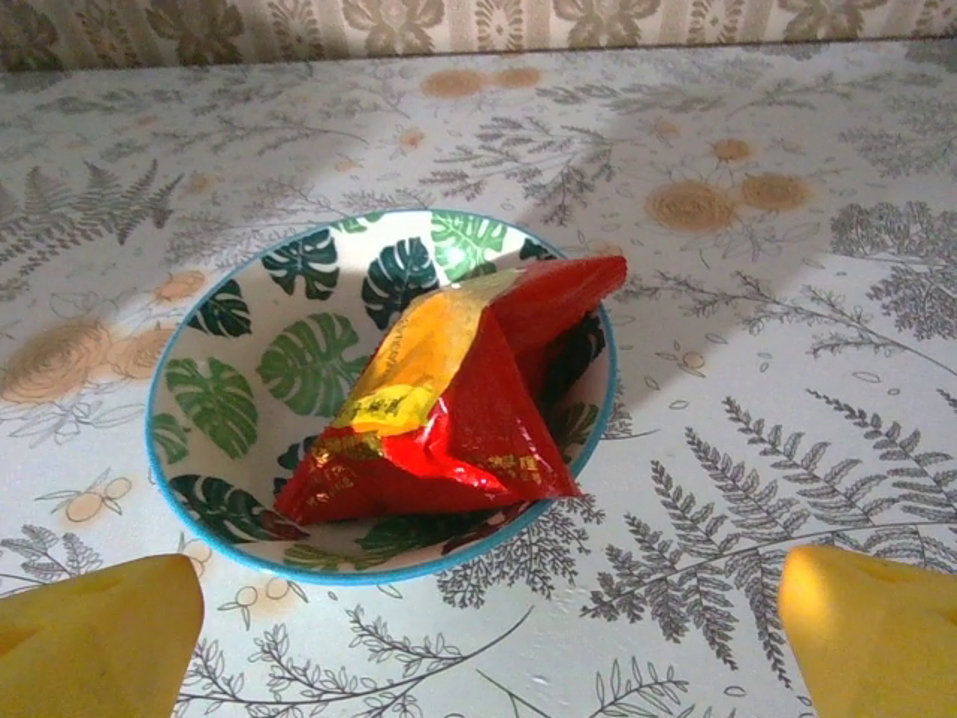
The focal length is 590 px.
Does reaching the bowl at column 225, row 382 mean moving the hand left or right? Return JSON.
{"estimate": "left"}
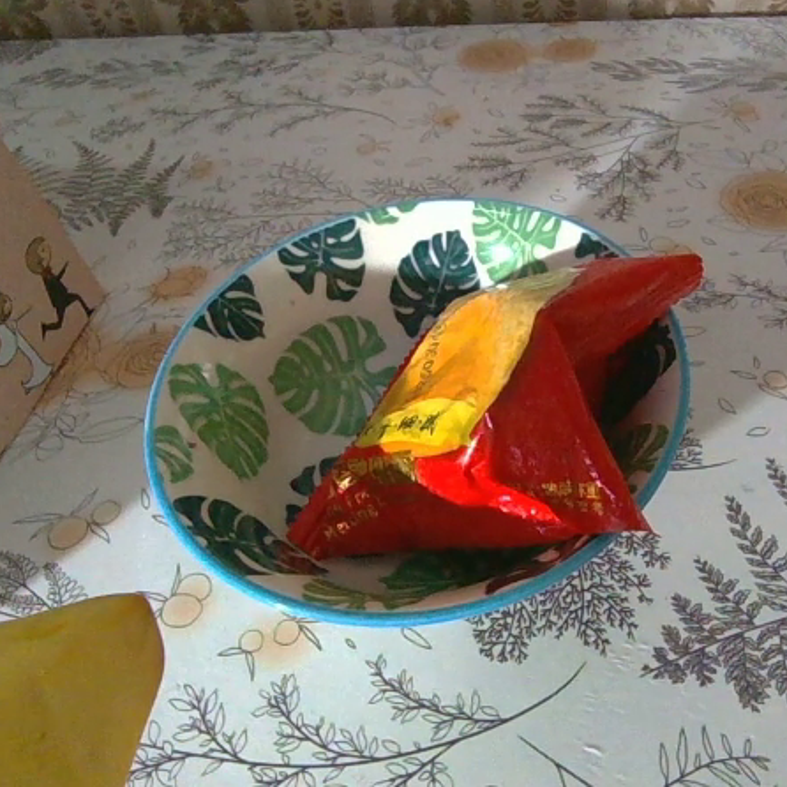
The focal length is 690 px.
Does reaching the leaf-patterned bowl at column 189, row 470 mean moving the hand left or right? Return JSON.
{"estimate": "left"}
